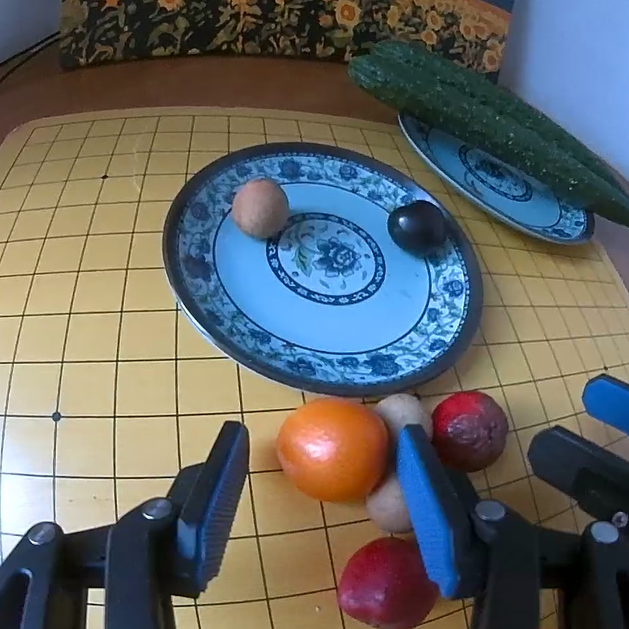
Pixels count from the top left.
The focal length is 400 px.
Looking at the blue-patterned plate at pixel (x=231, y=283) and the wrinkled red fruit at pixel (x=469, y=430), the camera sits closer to the wrinkled red fruit.
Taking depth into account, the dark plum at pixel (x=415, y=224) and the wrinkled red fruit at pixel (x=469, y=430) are 100 millimetres apart.
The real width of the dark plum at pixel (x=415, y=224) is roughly 30 millimetres.
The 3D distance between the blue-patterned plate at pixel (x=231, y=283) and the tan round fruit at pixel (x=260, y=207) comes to 34 millimetres.
